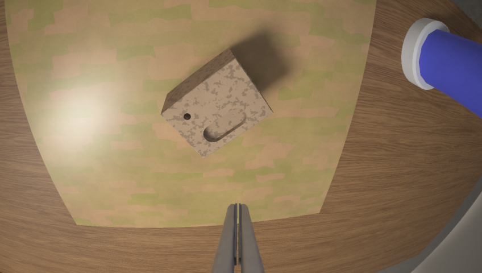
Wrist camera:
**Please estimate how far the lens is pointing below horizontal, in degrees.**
around 57°

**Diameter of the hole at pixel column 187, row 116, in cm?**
around 0.6 centimeters

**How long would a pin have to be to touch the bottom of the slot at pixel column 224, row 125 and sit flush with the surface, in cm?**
around 0.5 centimeters

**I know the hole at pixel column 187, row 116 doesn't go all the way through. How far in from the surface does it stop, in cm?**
around 0.5 centimeters

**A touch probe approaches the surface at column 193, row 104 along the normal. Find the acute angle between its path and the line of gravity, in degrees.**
around 0°

